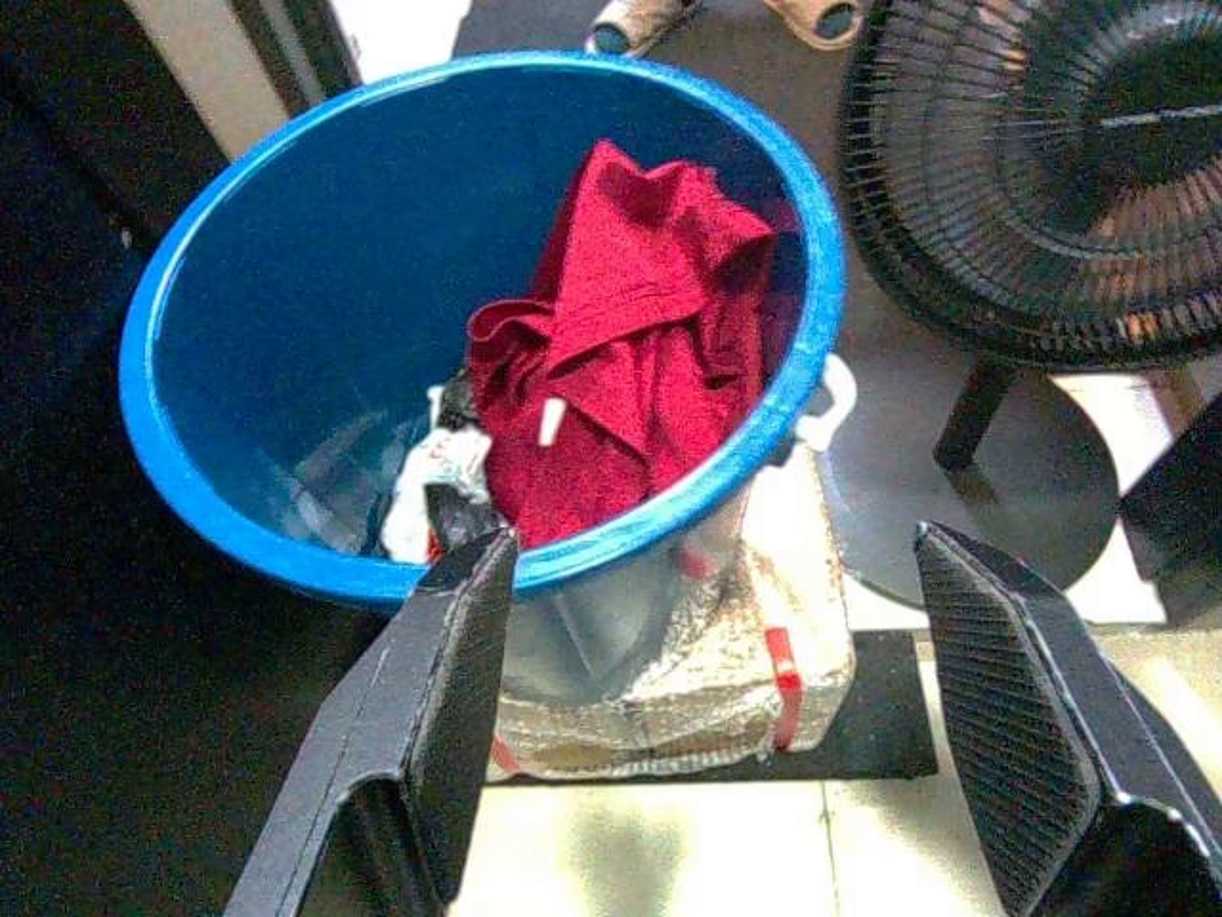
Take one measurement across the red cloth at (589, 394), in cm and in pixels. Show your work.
Physical span ≈ 19.7 cm
Opposite edges: (504, 513), (728, 201)
Span in the image = √((728 - 504)² + (513 - 201)²) = 384 px
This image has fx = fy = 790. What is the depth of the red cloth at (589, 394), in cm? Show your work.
Depth = focal length · physical span / span in the image = 790 · 19.7 / 384 = 40.5 cm
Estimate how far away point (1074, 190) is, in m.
0.456
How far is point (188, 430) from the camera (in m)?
0.324
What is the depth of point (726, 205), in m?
0.379
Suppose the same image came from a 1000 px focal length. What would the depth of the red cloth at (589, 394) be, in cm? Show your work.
Depth = focal length · physical span / span in the image = 1000 · 19.7 / 384 = 51.3 cm
